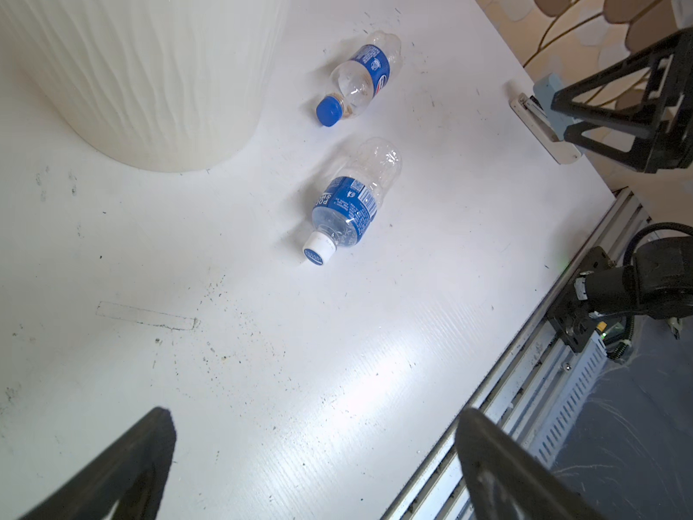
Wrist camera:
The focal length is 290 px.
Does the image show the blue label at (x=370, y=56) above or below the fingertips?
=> Above
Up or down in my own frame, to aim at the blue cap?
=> Up
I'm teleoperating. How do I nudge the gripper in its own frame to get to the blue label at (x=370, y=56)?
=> 7.6 cm right, 13.9 cm up, 38.3 cm forward
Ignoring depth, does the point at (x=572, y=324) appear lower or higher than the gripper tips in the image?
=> Higher
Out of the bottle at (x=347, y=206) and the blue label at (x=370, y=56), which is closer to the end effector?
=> The bottle
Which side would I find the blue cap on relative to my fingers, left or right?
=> Right
